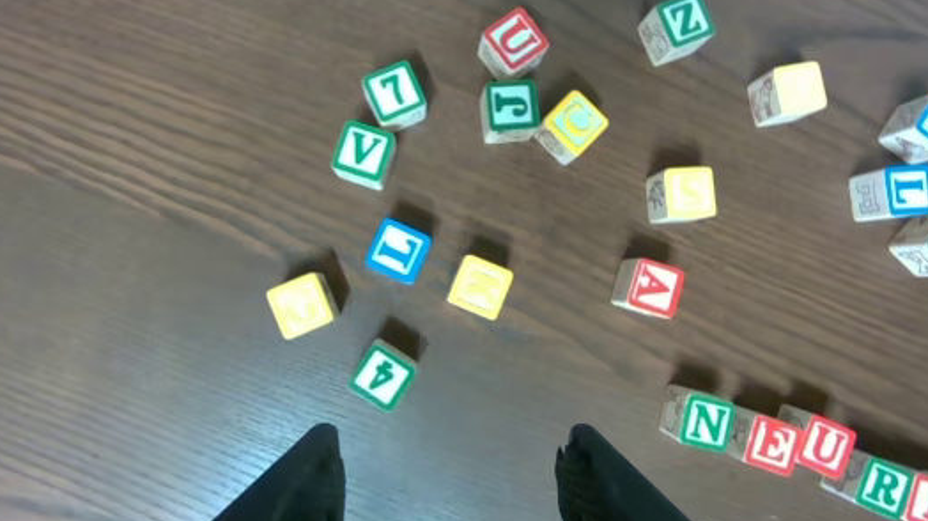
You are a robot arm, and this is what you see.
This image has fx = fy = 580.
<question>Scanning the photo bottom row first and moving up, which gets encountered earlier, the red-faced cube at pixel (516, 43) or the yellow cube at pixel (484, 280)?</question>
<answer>the yellow cube</answer>
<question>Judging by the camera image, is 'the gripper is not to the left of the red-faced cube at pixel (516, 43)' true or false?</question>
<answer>false</answer>
